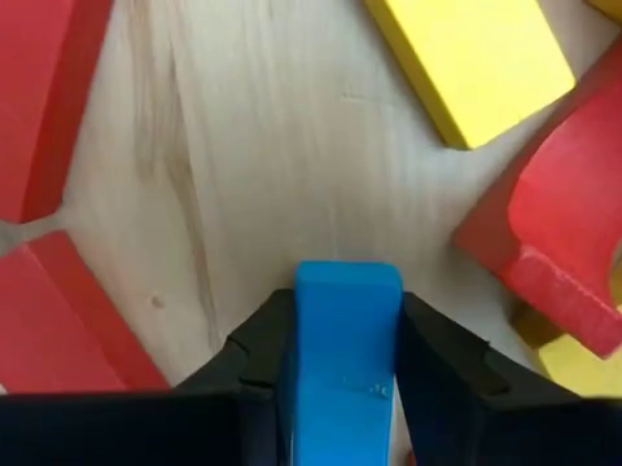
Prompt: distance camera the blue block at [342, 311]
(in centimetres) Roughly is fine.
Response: ~9cm

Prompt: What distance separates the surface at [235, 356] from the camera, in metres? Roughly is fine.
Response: ~0.07m

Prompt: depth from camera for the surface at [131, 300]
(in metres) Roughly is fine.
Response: ~0.10m

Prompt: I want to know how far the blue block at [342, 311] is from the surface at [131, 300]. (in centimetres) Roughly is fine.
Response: ~5cm

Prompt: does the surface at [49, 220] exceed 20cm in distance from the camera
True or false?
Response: false

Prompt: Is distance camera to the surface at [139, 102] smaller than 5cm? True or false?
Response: false

